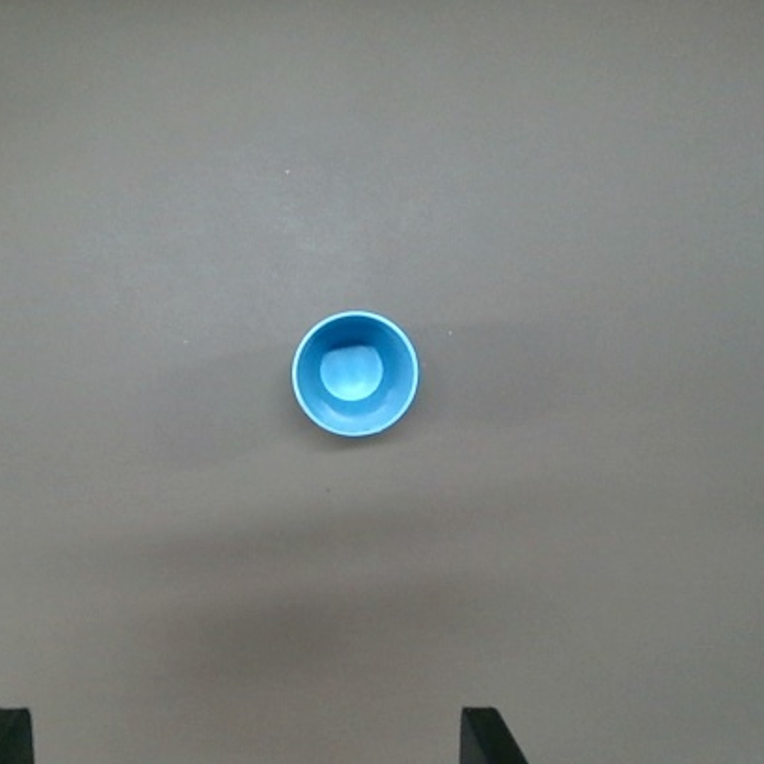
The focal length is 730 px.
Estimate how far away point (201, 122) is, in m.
0.541
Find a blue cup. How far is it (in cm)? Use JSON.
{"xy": [356, 371], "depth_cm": 56.7}
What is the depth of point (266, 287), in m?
0.558
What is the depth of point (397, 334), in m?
0.508
